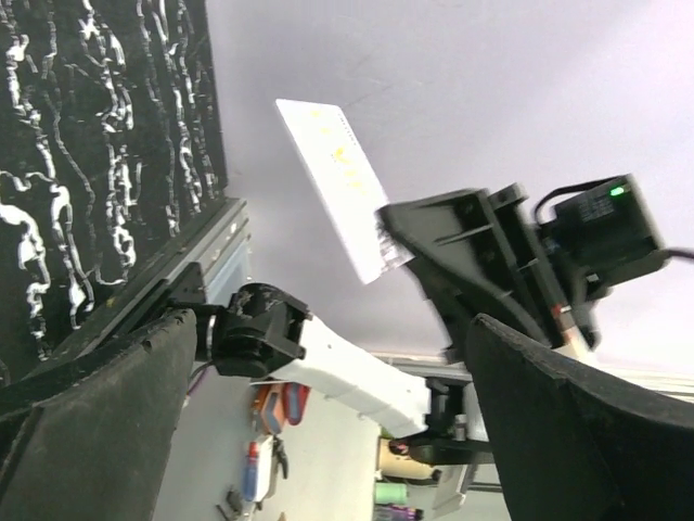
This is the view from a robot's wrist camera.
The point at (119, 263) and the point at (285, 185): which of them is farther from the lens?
the point at (285, 185)
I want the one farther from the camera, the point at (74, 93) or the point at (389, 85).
the point at (389, 85)
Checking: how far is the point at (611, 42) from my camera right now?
~0.560 meters
